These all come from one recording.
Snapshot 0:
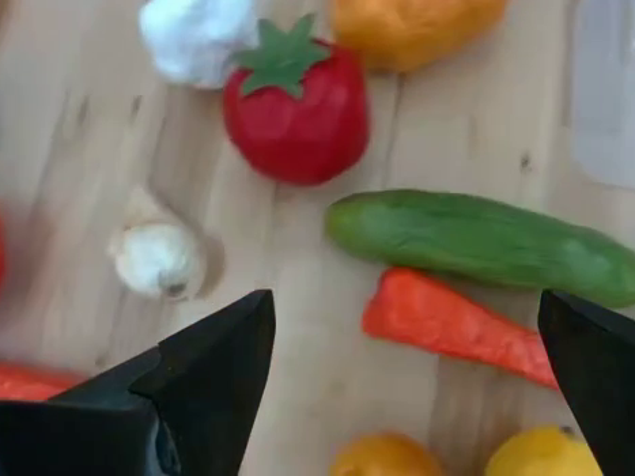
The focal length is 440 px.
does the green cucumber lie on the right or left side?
right
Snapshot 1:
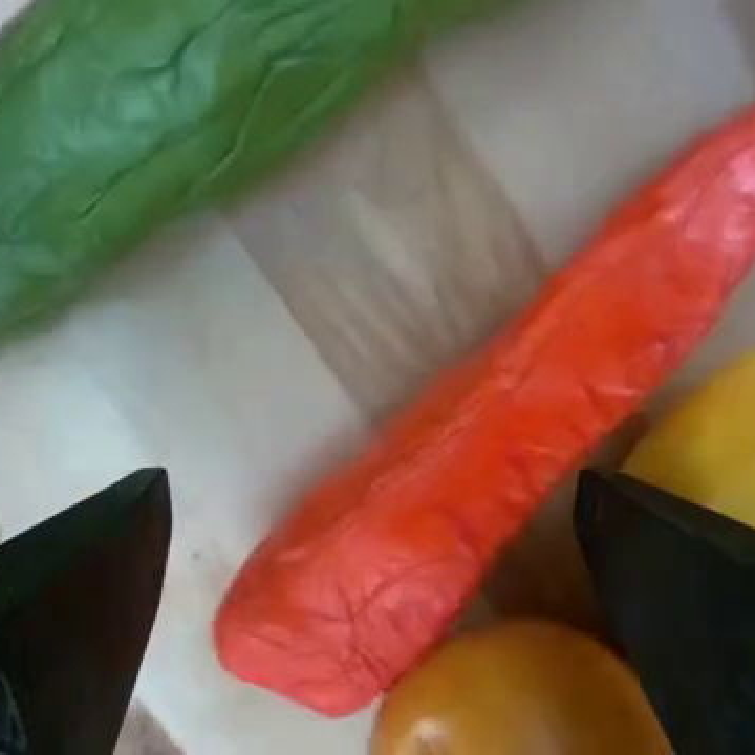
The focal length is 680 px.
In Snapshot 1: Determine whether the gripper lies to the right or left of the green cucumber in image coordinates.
right
